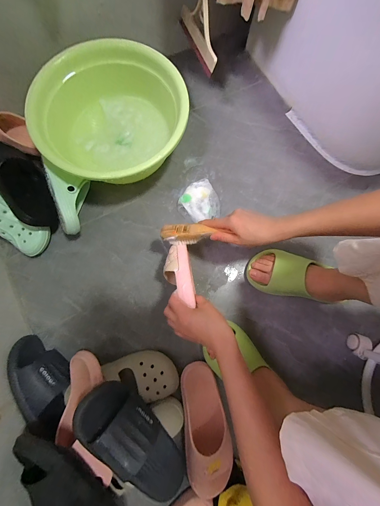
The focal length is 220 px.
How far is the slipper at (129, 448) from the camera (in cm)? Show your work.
Opposite edges: (84, 397), (181, 487)
Physical size parallel to the image plane ≈ 24.7 cm
Apparent size = sqrt((181 - 84)^2 + (487 - 397)^2) = 132 px
Distance from the camera = focal length * physical size / apparent size = 220 * 24.7 / 132 = 41.2 cm
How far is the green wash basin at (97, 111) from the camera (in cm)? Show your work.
Opposite edges: (24, 111), (189, 111)
Physical size parallel to the image plane ≈ 42.8 cm
Apparent size = 189 - 24 = 165 px
Distance from the camera = focal length * physical size / apparent size = 220 * 42.8 / 165 = 57.1 cm
